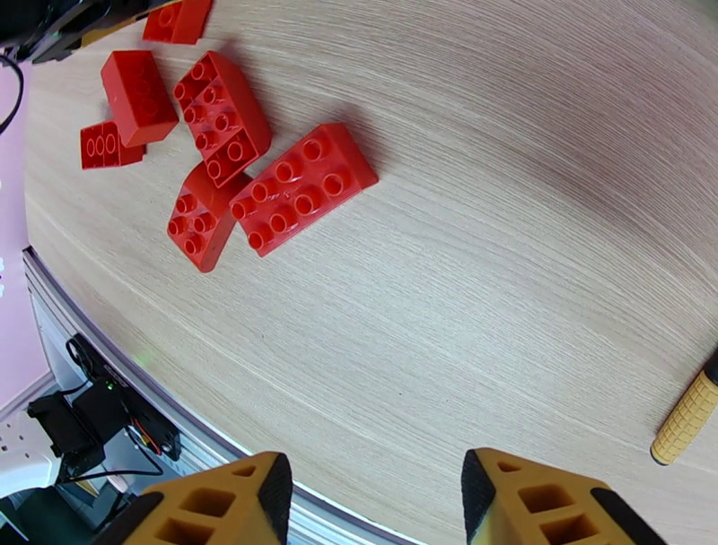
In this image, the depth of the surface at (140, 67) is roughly 16.2 cm.
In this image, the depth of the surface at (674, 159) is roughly 10.7 cm.
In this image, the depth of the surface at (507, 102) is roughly 12.7 cm.
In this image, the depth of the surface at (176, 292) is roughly 23.8 cm.
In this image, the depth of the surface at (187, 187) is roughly 17.3 cm.
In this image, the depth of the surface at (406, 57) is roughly 13.3 cm.
